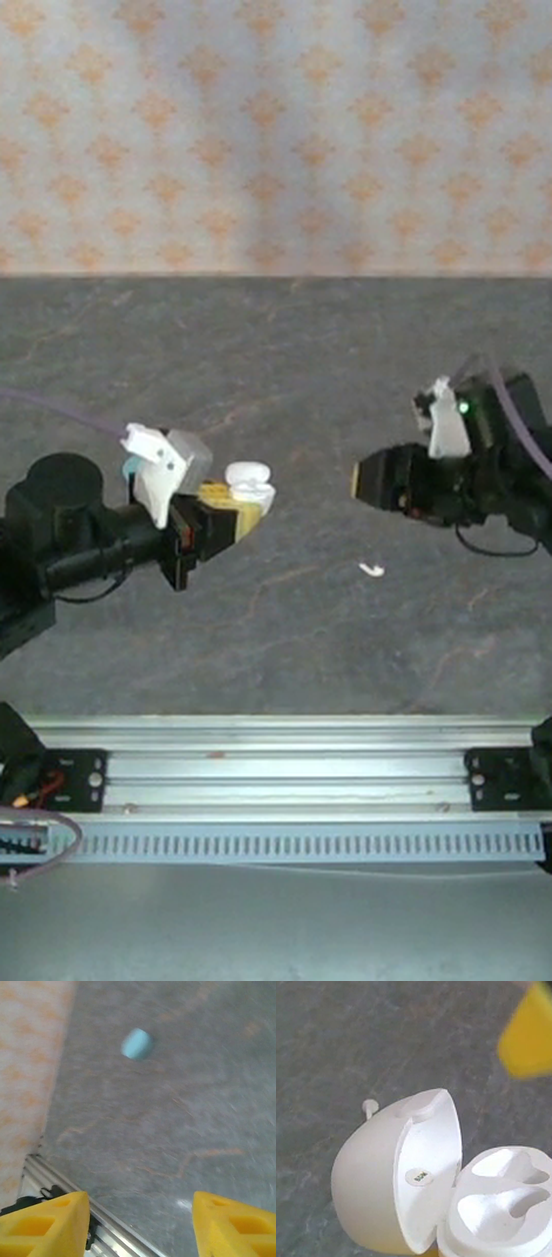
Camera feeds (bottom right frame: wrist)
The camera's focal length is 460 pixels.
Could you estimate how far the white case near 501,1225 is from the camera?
7.7 cm
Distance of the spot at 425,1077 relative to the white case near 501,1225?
48.2 cm
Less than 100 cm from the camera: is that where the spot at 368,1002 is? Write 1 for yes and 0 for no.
1
